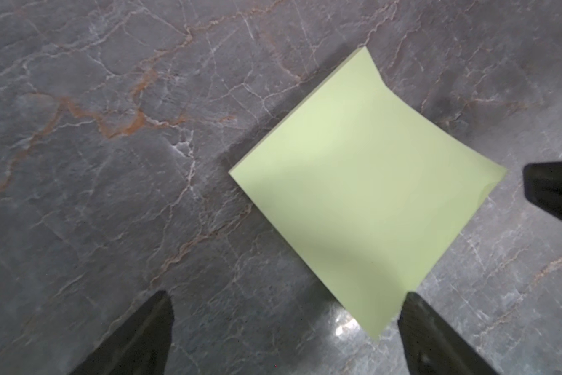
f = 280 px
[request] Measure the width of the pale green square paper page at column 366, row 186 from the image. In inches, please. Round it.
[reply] Approximately 4 in
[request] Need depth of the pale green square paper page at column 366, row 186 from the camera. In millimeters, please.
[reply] Approximately 121 mm
